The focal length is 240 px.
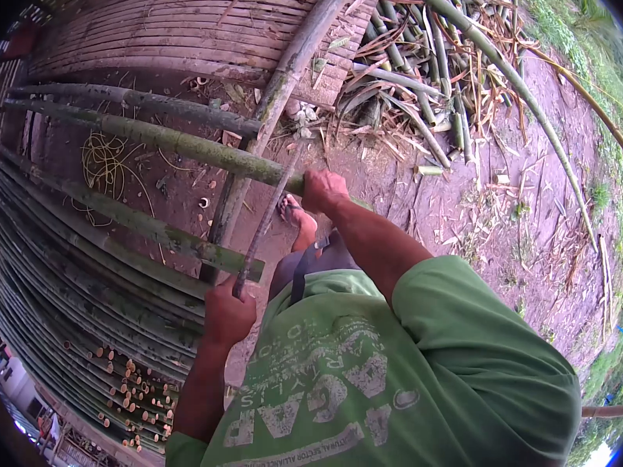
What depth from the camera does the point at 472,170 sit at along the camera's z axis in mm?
1187

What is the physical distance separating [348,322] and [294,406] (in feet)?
0.380

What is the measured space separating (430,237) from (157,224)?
1.338 meters

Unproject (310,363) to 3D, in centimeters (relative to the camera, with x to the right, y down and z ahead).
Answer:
(-0.1, 14.2, 23.4)

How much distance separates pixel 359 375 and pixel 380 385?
0.029 m

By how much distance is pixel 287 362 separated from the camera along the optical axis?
0.253 meters

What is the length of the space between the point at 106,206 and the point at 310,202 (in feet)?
1.923

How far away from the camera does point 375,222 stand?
1.085 feet

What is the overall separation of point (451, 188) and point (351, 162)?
62.6 centimetres

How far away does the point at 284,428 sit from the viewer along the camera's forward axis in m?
0.165

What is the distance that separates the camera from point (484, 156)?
1.148 metres

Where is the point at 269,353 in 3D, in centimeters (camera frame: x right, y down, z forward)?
(-5.5, 15.9, 28.7)

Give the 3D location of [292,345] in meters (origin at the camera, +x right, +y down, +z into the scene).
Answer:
(-0.024, 0.141, 0.279)

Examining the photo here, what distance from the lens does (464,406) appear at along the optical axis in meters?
0.097

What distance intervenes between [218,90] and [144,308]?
1005mm

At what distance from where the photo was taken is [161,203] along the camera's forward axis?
112.2 centimetres

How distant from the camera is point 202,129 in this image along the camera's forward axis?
105.1cm

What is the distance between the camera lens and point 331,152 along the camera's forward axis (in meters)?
1.107
